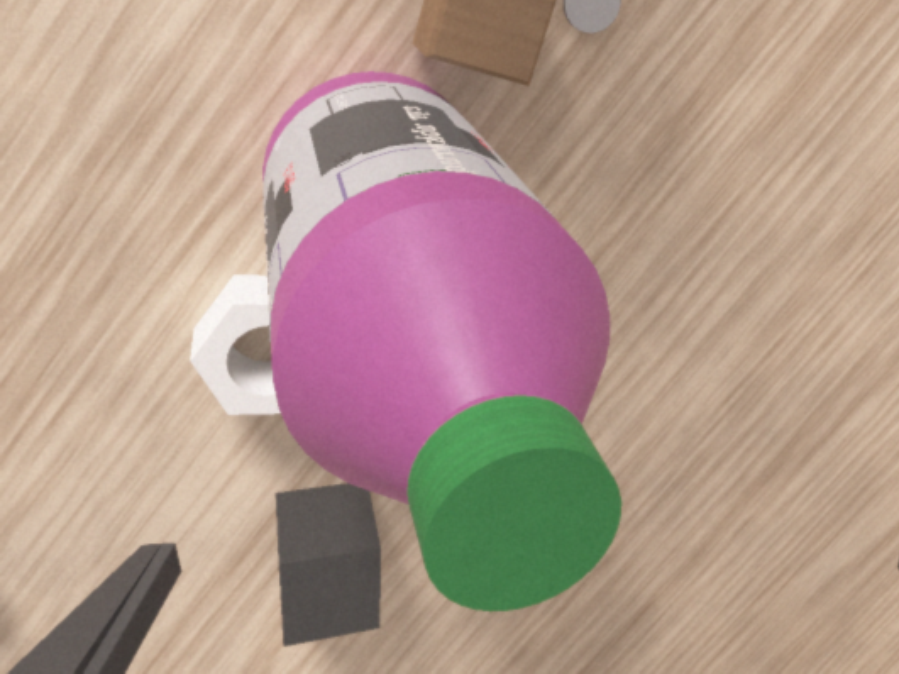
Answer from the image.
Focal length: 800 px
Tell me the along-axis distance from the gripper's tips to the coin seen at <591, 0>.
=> Around 6.5 in forward.
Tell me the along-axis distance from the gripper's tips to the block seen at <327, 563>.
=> Around 4.4 in forward.
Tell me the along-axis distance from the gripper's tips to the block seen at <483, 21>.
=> Around 5.2 in forward.
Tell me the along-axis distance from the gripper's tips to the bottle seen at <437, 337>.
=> Around 0.8 in forward.
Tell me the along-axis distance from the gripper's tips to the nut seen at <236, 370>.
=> Around 4.9 in forward.
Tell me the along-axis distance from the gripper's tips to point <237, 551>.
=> Around 5.4 in forward.
